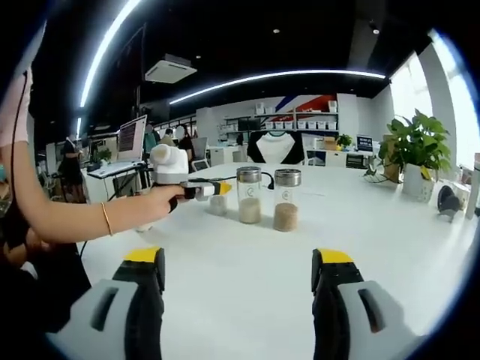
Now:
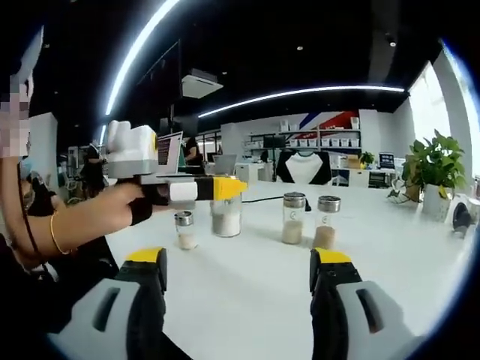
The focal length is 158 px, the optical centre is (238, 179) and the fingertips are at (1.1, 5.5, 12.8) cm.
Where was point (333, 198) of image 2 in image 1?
[291, 170]
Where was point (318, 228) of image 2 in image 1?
[278, 205]
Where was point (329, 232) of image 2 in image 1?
[291, 210]
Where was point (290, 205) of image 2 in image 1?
[244, 180]
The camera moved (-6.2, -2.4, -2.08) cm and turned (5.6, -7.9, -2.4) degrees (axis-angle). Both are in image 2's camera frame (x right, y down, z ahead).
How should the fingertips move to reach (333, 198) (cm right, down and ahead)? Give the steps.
Same point in image 1: (291, 170)
Lens distortion: too large to triangulate
Depth by eye ≈ 30.5 cm
Right of the camera ≈ 21.2 cm
Down from the camera ≈ 4.2 cm
From the fingertips = (right, down, depth) - fingertips = (21.2, 4.2, 30.5) - (1.1, 5.5, 12.8) = (20.1, -1.3, 17.7) cm
Between the fingers? no
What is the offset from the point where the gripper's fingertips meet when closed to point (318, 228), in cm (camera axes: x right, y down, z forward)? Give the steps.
Same point in image 1: (278, 205)
Lens distortion: too large to triangulate
Depth by eye ≈ 31.3 cm
Right of the camera ≈ 18.2 cm
Down from the camera ≈ 11.1 cm
From the fingertips = (right, down, depth) - fingertips = (18.2, 11.1, 31.3) - (1.1, 5.5, 12.8) = (17.1, 5.6, 18.5) cm
Between the fingers? no
